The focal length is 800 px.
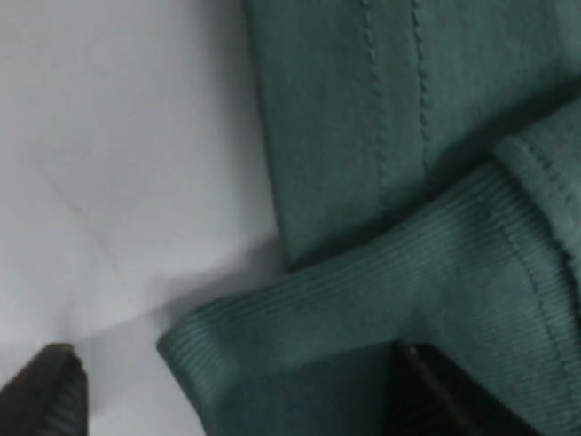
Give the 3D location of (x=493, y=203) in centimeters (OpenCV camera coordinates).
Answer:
(2.8, -0.2, 11.4)

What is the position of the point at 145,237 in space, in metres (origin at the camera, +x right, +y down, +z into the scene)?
(-0.022, 0.003, 0.119)

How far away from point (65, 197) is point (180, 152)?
0.018 m

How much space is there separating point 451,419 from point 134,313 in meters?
0.052

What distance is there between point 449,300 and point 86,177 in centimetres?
5.5

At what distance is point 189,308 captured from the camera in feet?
0.408

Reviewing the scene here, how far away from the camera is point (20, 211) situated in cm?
11.5

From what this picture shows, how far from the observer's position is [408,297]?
116mm

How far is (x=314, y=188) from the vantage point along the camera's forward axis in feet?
0.384

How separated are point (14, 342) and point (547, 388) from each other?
0.080 m

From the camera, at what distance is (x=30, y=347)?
123mm

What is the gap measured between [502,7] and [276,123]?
0.112 ft

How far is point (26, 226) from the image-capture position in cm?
11.6

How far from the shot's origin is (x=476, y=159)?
0.385ft

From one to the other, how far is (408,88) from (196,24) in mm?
31

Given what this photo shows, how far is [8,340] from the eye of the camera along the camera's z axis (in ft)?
0.401

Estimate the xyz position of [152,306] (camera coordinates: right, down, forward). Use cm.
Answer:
(-2.1, 1.4, 12.3)

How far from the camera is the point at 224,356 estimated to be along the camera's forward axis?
118 mm
